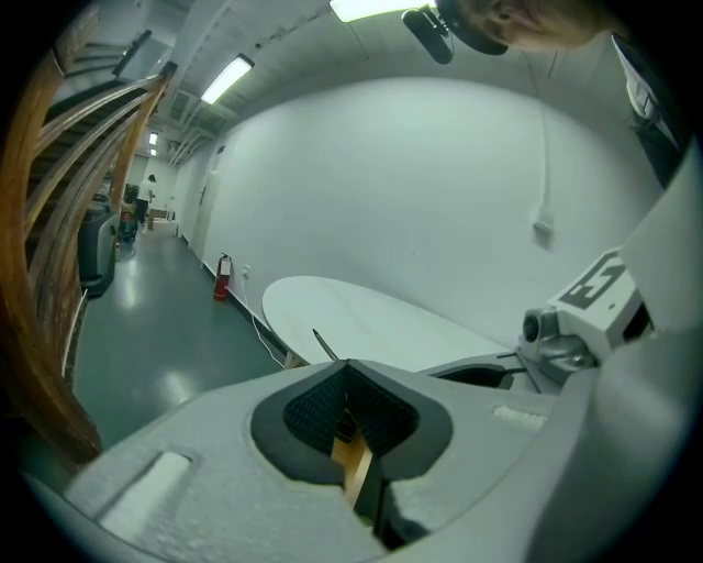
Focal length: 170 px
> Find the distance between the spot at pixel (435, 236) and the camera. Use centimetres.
about 70.5 centimetres
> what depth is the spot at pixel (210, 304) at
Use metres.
about 1.357 metres
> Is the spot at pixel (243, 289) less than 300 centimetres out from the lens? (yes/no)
yes
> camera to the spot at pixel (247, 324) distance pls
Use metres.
about 1.334 metres
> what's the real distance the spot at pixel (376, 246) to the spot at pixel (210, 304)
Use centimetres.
about 167.7 centimetres
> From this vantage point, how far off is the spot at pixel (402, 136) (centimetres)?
about 73.3 centimetres
